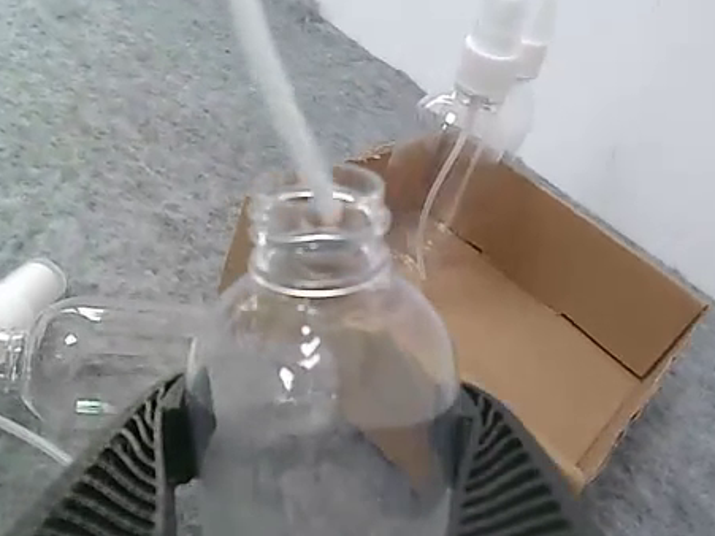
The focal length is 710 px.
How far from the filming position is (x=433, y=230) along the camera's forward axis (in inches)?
15.34

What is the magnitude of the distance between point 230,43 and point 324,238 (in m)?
0.40

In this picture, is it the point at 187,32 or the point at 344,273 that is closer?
the point at 344,273

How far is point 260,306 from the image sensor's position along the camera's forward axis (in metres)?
0.12

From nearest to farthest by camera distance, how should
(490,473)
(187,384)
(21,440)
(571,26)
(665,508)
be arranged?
(490,473), (187,384), (21,440), (665,508), (571,26)

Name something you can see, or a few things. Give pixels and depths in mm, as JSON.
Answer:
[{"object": "open bottle", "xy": [319, 344], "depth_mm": 117}]

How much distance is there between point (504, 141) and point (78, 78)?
0.23m

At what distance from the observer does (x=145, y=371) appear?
0.840ft

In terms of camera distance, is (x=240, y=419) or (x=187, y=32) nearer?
(x=240, y=419)

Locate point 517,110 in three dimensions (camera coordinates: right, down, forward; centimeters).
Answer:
(7.4, -7.3, 33.1)

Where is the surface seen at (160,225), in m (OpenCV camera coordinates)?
(-0.087, -0.019, 0.316)

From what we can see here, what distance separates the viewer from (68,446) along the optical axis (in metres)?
0.23

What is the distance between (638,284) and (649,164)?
5.75 inches

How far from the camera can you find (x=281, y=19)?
0.54 m

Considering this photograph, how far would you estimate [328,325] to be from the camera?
0.12 m

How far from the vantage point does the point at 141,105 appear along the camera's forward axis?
0.38 m

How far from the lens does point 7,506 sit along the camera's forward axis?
20.6 cm
